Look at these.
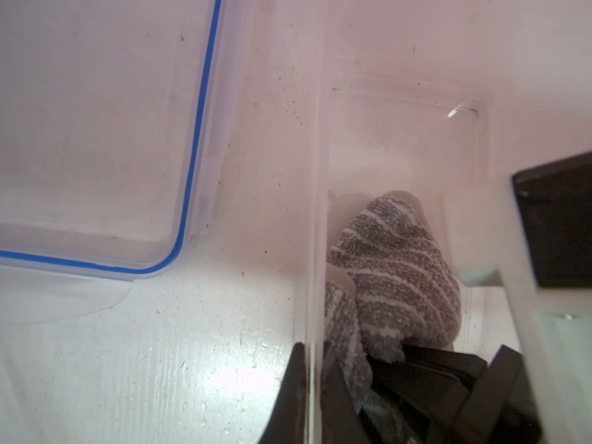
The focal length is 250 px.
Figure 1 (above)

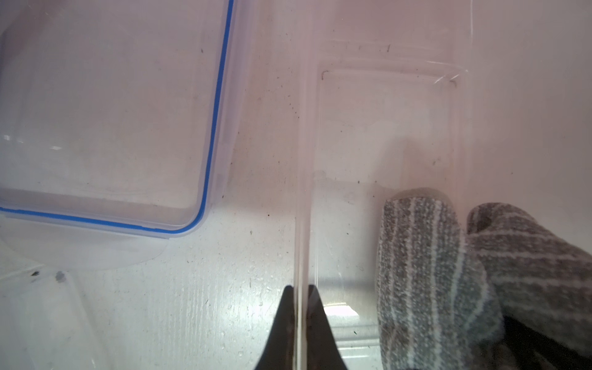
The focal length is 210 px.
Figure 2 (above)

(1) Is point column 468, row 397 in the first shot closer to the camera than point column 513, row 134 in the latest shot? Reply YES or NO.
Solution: YES
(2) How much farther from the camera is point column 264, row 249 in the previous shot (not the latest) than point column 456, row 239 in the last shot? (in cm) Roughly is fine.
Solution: 4 cm
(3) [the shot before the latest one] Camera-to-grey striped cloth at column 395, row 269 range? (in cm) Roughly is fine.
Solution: ~13 cm
